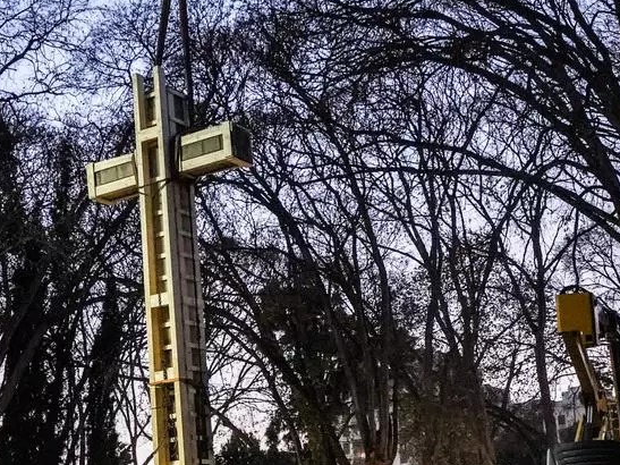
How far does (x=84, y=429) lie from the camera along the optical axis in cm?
3299

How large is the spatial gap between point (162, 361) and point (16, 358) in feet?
64.1

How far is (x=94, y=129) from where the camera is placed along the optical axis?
26.6 meters

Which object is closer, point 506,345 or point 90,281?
point 90,281

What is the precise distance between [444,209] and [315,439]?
6.42m

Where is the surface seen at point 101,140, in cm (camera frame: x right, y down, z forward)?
(-431, -192, 2663)

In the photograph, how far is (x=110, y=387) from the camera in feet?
104

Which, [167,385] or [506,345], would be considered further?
[506,345]

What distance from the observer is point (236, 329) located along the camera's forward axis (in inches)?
1165

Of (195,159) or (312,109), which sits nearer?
(195,159)

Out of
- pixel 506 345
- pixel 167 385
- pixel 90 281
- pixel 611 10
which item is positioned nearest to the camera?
pixel 167 385

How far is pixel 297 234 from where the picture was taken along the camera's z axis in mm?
27511

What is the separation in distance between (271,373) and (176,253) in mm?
20533

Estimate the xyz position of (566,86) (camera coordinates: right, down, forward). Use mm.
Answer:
(4333, -2477, 22610)

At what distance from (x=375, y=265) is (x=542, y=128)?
4.59 m

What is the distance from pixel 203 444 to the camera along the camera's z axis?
10.6m

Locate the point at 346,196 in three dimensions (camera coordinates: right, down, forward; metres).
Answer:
(0.77, -0.76, 27.95)

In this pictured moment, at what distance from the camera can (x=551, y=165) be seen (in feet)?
87.0

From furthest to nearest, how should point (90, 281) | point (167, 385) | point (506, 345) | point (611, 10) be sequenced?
point (506, 345)
point (90, 281)
point (611, 10)
point (167, 385)

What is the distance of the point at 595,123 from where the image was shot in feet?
80.6

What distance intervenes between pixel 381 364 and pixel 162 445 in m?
16.7

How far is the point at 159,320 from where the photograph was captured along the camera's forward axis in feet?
35.3

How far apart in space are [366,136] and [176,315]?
16300 mm
